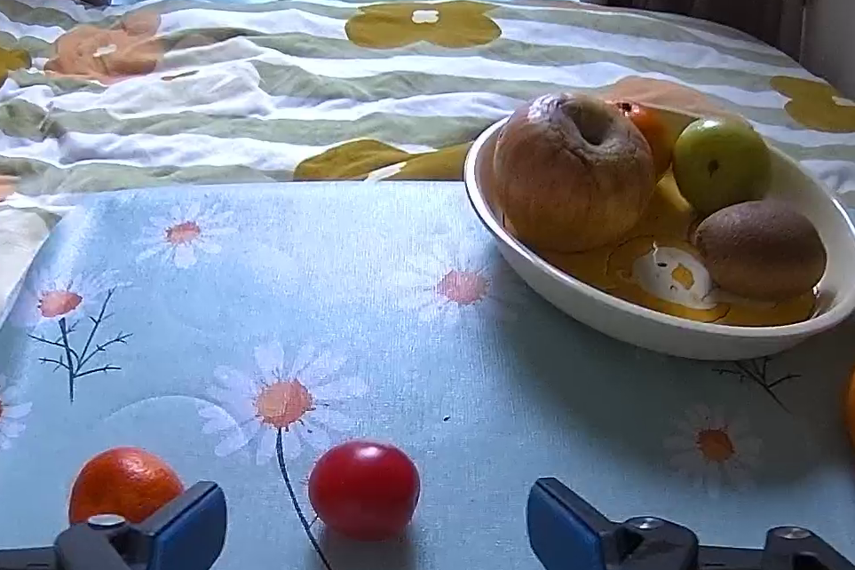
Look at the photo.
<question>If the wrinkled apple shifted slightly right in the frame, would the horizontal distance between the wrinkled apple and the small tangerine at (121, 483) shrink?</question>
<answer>no</answer>
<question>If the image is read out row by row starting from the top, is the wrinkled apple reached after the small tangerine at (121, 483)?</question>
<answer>no</answer>
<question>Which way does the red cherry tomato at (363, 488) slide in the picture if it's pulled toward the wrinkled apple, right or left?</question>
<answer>right</answer>
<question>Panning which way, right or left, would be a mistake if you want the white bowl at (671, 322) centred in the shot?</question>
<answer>left</answer>
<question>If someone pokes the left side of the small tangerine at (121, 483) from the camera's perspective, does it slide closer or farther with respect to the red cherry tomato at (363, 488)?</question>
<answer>closer</answer>
